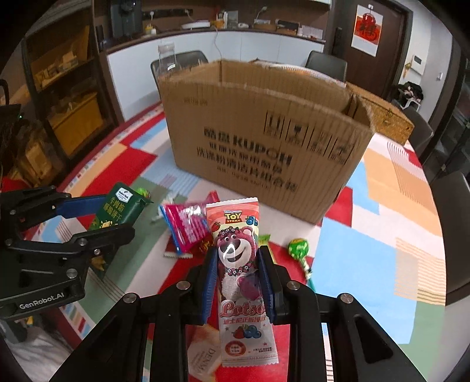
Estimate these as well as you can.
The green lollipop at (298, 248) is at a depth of nineteen centimetres.
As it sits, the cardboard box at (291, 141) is fifteen centimetres tall.
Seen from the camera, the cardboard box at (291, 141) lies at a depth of fifteen centimetres.
